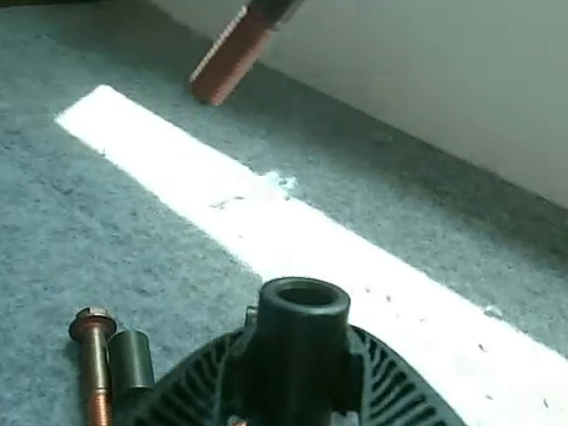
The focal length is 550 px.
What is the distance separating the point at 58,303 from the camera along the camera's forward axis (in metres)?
0.29

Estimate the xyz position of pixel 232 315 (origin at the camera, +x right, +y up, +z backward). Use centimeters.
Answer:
(-2.8, -5.5, -29.8)

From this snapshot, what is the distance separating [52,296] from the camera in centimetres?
29.5

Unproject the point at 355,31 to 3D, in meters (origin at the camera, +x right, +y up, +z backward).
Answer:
(0.068, 0.172, -0.531)

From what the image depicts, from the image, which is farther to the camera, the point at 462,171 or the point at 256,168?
the point at 462,171

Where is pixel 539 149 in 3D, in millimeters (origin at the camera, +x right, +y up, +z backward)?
(211, 53, -449)

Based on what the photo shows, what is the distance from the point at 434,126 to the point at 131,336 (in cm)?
35.1

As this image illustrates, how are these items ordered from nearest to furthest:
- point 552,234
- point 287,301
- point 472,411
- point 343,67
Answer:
point 287,301, point 472,411, point 552,234, point 343,67

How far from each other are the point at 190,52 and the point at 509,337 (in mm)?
458

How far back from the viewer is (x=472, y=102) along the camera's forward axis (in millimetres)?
475

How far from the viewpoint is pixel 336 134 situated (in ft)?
1.65

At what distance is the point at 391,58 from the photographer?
0.52 m

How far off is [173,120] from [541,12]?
304 mm

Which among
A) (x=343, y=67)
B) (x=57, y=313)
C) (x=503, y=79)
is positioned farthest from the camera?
(x=343, y=67)

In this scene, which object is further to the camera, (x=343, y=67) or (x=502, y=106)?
(x=343, y=67)

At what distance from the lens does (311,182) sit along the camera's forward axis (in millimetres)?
425

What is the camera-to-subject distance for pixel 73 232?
1.113 feet

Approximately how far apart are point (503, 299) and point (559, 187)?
0.16 metres

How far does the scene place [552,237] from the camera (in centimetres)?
40.8

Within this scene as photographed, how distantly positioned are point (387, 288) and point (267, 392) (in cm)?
23.5

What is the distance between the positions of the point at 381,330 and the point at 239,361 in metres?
0.20

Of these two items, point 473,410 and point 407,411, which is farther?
point 473,410

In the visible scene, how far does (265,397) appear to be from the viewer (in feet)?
0.36
